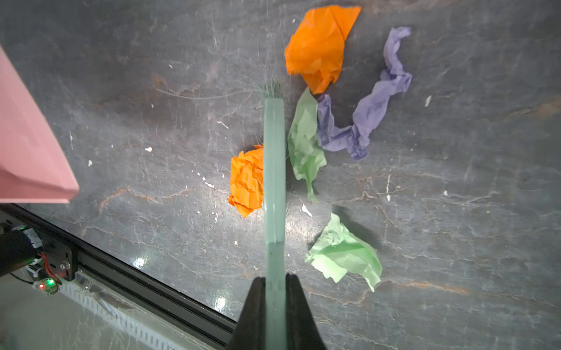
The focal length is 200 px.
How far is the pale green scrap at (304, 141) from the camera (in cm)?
20.2
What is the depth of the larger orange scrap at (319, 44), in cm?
18.5
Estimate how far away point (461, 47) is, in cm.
16.3
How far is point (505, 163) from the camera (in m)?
0.17
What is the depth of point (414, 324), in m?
0.21
